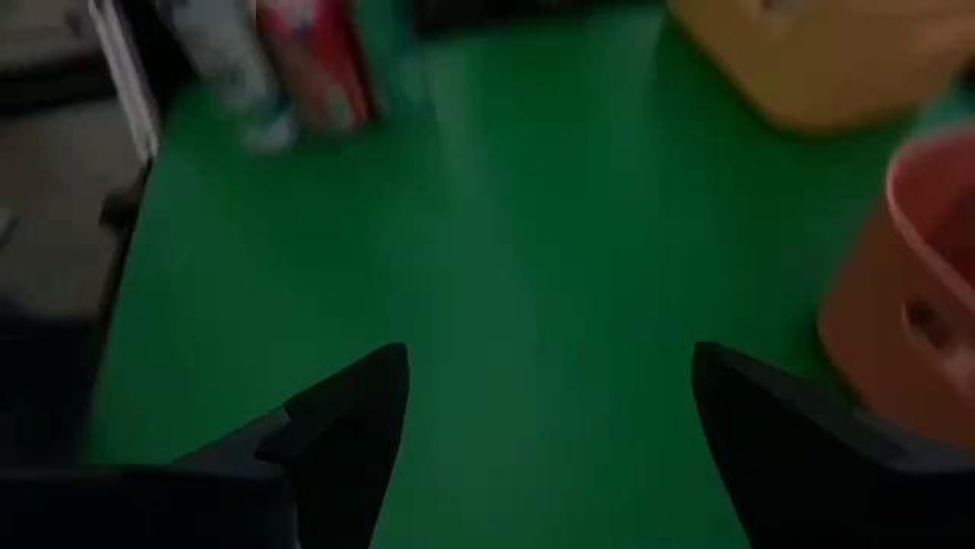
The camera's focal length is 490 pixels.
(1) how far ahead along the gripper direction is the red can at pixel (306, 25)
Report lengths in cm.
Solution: 31.1 cm from the fingertips.
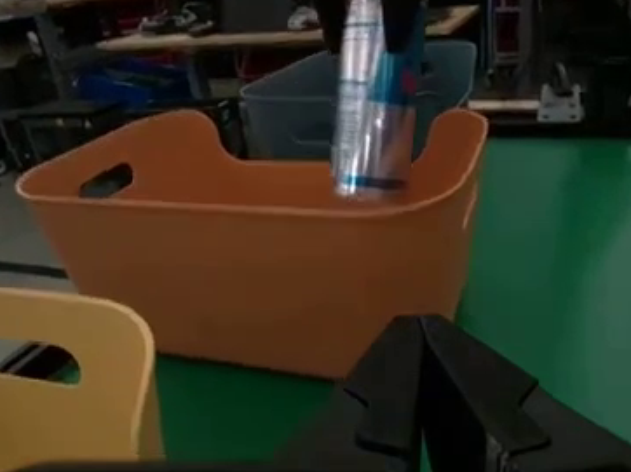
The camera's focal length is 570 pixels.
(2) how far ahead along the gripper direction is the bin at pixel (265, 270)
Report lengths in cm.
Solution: 18.7 cm from the fingertips.
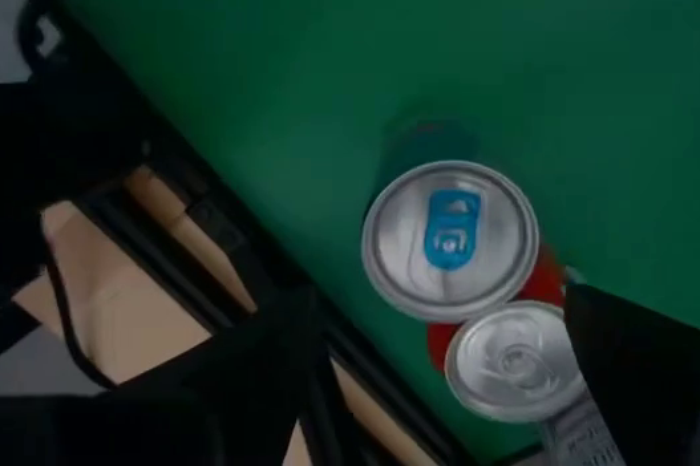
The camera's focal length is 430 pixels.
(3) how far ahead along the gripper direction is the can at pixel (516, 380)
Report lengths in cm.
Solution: 3.3 cm from the fingertips.
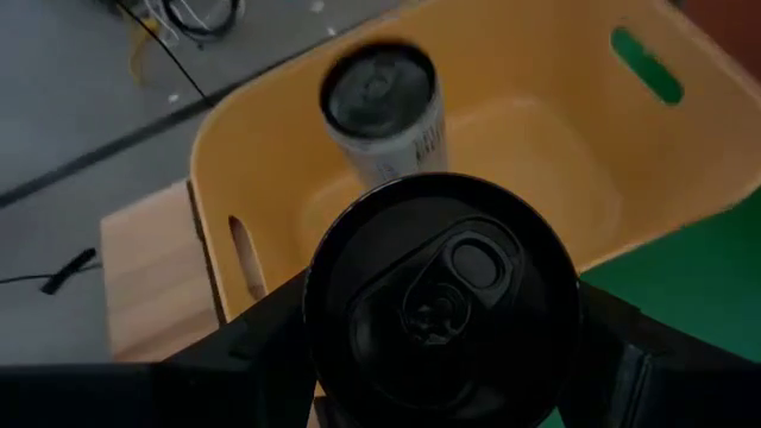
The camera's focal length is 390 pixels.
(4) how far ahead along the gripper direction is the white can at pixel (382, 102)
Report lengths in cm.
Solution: 7.8 cm from the fingertips.
